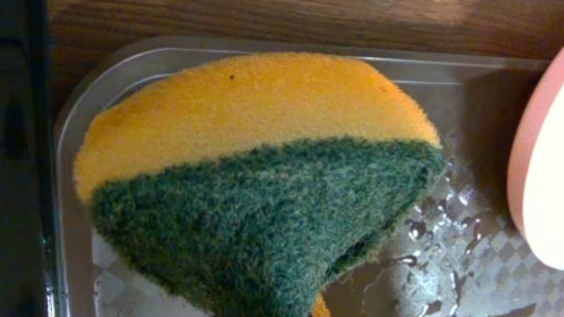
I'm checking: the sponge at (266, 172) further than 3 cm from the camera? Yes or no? Yes
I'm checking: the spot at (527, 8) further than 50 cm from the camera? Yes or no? No
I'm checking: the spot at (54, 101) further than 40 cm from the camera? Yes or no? No
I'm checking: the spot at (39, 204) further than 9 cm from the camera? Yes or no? Yes
